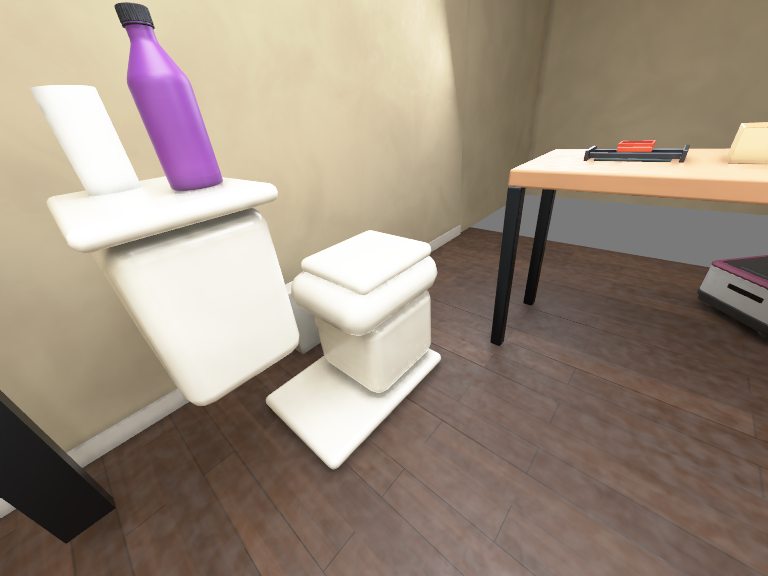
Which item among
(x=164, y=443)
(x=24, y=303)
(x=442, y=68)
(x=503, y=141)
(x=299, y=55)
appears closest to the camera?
(x=24, y=303)

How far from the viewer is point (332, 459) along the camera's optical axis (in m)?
0.962

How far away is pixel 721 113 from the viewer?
7.768ft

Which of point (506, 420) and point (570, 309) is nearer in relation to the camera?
point (506, 420)

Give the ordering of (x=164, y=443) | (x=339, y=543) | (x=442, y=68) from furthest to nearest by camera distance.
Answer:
(x=442, y=68)
(x=164, y=443)
(x=339, y=543)

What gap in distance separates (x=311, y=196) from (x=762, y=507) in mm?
1823

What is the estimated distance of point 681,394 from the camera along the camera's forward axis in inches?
43.48

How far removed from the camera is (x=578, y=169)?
94.0 centimetres

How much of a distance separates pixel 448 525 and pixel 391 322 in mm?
593

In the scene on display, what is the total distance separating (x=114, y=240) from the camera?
403 mm

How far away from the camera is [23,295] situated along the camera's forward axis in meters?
0.858

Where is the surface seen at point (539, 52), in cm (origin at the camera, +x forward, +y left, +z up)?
(287.5, -148.4, 224.8)

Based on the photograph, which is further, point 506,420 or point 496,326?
point 496,326

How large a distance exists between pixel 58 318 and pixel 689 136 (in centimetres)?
414.1

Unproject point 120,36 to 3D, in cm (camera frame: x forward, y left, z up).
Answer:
(85.8, 75.0, 71.6)

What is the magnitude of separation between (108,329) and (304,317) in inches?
26.92

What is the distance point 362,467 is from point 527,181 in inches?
43.11

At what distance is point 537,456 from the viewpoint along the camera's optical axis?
0.959 metres

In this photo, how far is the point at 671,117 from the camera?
2552mm

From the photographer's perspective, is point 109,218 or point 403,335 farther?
point 403,335

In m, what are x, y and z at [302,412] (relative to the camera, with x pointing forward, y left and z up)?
(1.124, 0.304, -0.465)

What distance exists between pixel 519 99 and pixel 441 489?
10.694ft

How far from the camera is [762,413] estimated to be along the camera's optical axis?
39.97 inches
